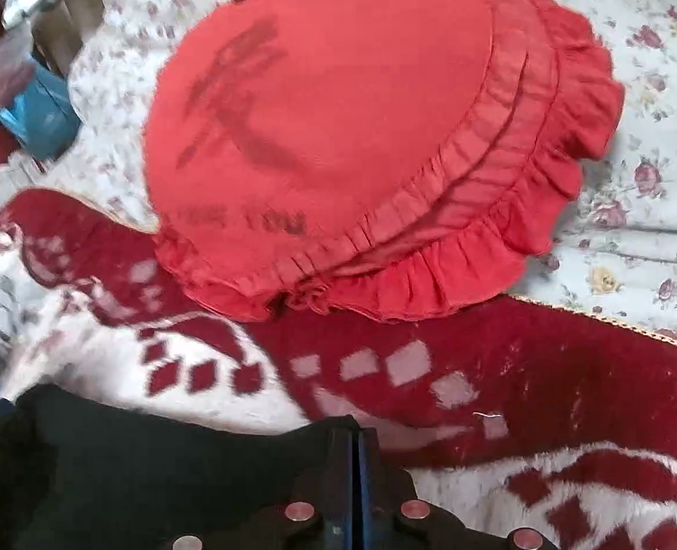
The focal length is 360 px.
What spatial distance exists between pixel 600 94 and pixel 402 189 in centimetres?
14.6

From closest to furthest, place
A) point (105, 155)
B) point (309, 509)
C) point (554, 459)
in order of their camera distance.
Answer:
point (309, 509) < point (554, 459) < point (105, 155)

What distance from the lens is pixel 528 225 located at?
0.194 metres

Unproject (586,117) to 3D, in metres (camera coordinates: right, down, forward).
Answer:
(0.146, -0.105, 0.166)

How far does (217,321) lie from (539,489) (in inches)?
8.73

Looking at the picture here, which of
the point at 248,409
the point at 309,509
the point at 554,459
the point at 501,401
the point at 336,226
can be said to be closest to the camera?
the point at 309,509

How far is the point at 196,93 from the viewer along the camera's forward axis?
0.815 ft

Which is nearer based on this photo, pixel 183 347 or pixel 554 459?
pixel 554 459

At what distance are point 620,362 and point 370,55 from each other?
0.229 m

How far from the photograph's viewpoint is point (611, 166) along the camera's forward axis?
206 mm

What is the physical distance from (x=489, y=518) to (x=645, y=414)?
106 millimetres

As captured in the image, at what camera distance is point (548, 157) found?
18.3 cm

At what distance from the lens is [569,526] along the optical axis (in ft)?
0.328

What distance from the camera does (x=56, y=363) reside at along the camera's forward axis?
249mm

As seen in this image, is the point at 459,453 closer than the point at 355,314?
Yes

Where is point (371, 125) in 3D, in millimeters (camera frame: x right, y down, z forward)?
(18, -87, 195)

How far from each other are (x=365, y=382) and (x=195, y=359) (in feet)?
0.371

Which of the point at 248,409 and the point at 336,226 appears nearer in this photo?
the point at 248,409

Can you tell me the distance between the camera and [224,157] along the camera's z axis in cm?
23.7

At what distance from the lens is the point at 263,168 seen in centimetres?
22.4

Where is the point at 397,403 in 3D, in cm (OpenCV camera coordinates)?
(2.9, 6.3, 16.9)

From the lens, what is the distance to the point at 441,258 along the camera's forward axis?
215 millimetres

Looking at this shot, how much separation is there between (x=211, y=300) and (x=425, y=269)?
15.6cm
